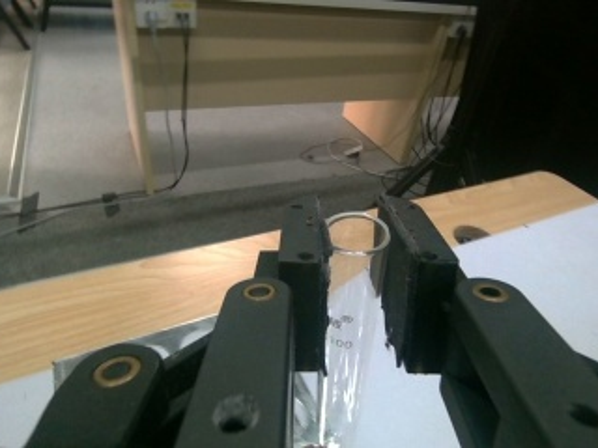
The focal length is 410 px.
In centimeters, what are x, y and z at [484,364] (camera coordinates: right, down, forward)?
(2.8, 2.1, 6.1)

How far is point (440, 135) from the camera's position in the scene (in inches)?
72.52

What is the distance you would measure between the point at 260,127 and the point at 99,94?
3.045 ft

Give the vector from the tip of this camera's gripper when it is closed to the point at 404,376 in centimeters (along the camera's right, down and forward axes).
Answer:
(6.0, 9.9, 16.6)

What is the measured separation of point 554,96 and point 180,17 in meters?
1.166

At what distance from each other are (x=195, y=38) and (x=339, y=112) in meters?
1.268

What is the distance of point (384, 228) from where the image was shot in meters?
0.095

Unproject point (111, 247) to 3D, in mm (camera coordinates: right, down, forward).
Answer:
(-596, 74, 1294)

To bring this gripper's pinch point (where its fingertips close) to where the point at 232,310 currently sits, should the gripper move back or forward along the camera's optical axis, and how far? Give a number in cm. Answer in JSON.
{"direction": "back", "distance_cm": 4.3}

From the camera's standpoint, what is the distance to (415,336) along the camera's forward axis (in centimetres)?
8.2

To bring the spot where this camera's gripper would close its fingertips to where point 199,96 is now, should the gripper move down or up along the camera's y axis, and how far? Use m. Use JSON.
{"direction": "up", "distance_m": 0.449}

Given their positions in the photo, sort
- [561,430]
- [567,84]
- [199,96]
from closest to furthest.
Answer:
[561,430], [567,84], [199,96]

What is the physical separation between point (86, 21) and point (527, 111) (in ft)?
11.562

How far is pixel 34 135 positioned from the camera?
5.914 ft

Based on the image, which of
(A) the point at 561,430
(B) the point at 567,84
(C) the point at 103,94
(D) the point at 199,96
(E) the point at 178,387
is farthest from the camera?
(C) the point at 103,94

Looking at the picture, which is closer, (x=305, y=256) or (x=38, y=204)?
(x=305, y=256)

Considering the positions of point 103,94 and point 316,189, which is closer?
point 316,189

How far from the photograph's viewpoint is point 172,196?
1551 mm

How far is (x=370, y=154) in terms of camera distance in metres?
2.019

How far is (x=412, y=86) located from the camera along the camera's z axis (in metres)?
1.756

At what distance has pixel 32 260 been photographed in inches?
47.80

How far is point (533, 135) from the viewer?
4.274 ft

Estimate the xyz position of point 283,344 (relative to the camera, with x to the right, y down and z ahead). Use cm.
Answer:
(-0.2, 1.8, 6.1)

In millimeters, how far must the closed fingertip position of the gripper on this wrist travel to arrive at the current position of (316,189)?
1602

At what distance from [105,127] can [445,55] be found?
1.575 m

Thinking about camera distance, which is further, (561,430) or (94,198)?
(94,198)

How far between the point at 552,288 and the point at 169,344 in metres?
0.337
